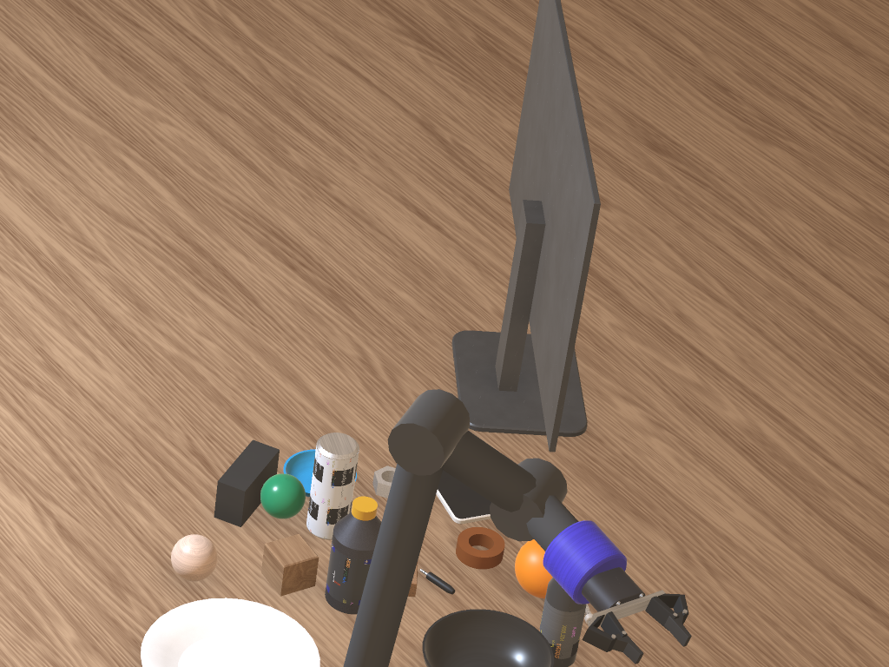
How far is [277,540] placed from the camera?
145.35 inches

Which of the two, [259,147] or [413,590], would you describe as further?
[259,147]

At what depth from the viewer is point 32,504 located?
148.31 inches

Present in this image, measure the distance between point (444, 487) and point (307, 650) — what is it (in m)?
0.39

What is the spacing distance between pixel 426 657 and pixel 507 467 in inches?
18.37

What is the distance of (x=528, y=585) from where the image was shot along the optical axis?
3.71m

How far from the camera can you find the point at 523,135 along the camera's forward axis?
416.9cm

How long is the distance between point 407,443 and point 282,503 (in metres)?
0.70

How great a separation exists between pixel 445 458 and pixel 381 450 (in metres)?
0.86

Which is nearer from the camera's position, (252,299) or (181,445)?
(181,445)

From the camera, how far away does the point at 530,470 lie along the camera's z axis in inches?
127.67

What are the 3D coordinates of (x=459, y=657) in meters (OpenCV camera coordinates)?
(0.018, 0.386, 3.623)

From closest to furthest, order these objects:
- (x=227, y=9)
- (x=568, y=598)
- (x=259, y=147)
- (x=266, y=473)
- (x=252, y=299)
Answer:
(x=568, y=598)
(x=266, y=473)
(x=252, y=299)
(x=259, y=147)
(x=227, y=9)

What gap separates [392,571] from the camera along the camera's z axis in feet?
10.50

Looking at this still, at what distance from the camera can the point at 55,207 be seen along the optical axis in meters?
4.31

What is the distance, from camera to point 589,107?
472.3cm

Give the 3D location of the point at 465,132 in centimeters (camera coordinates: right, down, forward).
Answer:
(3.2, -30.6, 461.6)

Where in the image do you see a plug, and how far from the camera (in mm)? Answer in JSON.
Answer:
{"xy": [438, 582], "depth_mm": 3728}
